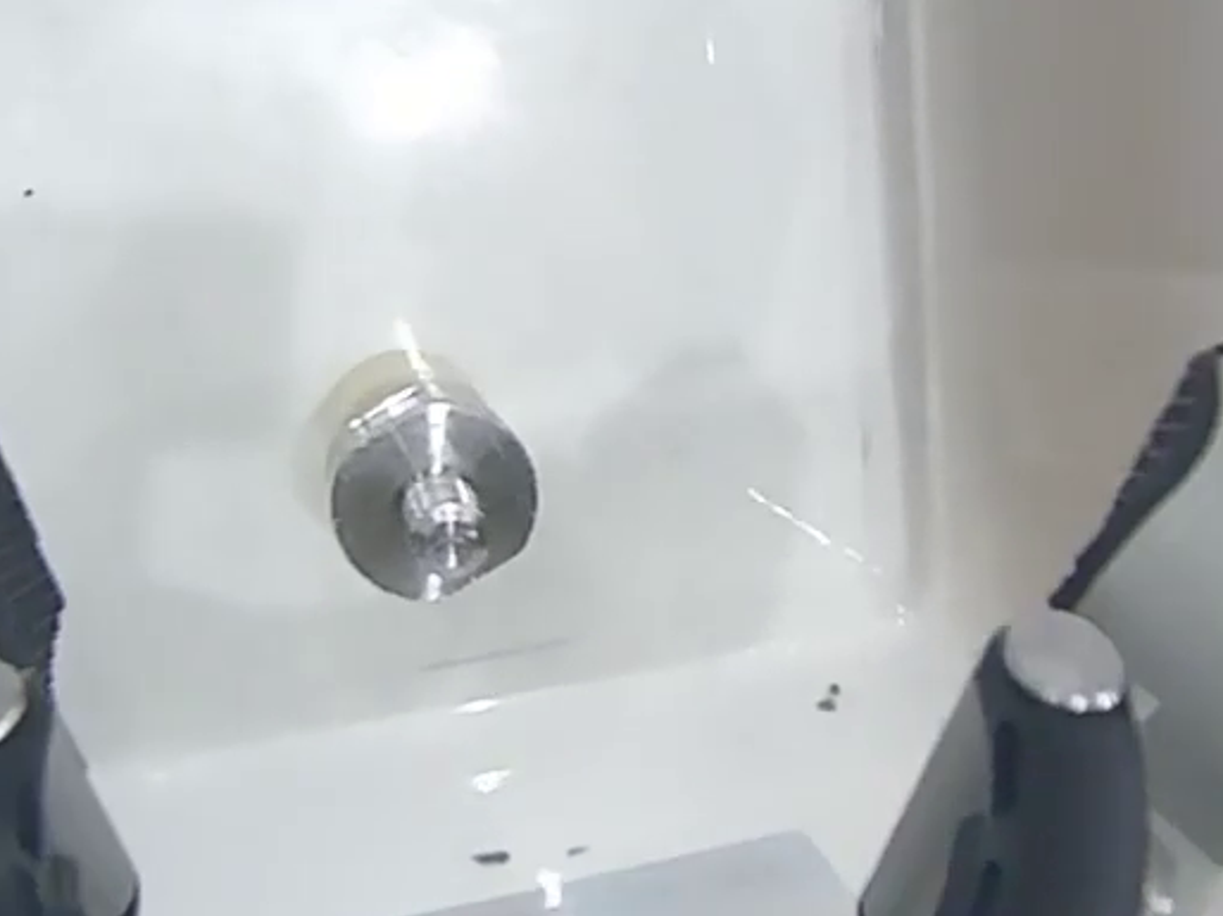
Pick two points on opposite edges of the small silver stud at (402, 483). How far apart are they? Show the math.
Physical size ≈ 2.4 cm
Edges: (334, 529), (500, 419)
Size in the image = √((500 − 334)² + (529 − 419)²) = 199 px
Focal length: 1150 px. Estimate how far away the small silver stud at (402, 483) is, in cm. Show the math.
Depth = focal length × physical size / size in the image = 1150 × 2.4 / 199 = 13.9 cm
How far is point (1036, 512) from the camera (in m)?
0.174
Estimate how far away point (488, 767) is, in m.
0.191
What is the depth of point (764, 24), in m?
0.183
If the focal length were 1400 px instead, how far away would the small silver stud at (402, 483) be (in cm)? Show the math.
Depth = focal length × physical size / size in the image = 1400 × 2.4 / 199 = 16.9 cm
